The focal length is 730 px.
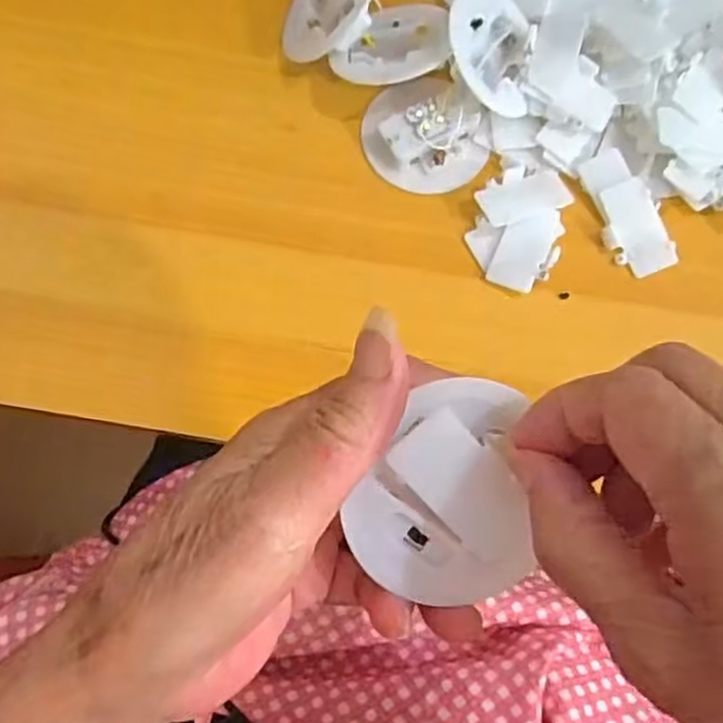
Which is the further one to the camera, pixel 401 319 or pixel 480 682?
pixel 401 319

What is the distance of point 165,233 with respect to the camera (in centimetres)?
36.3

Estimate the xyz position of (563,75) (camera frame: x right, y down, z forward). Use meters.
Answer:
(0.103, -0.145, 0.371)

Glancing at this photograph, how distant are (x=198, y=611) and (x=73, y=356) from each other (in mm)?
209

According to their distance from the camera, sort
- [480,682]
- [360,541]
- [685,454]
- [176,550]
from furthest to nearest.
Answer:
1. [480,682]
2. [360,541]
3. [176,550]
4. [685,454]

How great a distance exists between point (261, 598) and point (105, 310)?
0.216 meters

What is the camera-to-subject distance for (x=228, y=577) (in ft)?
0.558

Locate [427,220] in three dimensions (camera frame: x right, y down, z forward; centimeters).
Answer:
(3.4, -7.2, 37.2)

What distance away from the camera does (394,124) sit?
37.1 cm

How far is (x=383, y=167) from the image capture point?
14.81 inches

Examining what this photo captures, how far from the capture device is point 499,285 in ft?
1.181

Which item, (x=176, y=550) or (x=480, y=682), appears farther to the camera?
(x=480, y=682)

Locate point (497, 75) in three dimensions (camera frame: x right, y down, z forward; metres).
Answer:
(0.069, -0.145, 0.369)

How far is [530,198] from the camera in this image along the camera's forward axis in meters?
0.369

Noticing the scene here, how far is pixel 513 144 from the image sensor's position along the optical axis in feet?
1.242

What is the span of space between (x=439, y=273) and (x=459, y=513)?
0.177 meters

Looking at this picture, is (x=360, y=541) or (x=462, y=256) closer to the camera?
(x=360, y=541)

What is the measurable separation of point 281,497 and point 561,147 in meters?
0.273

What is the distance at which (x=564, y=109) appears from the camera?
369 mm

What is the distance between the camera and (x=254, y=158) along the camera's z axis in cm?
37.8

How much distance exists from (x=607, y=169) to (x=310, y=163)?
0.151 metres

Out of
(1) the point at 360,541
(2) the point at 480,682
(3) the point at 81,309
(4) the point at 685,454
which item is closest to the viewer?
(4) the point at 685,454

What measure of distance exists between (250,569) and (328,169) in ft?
0.835
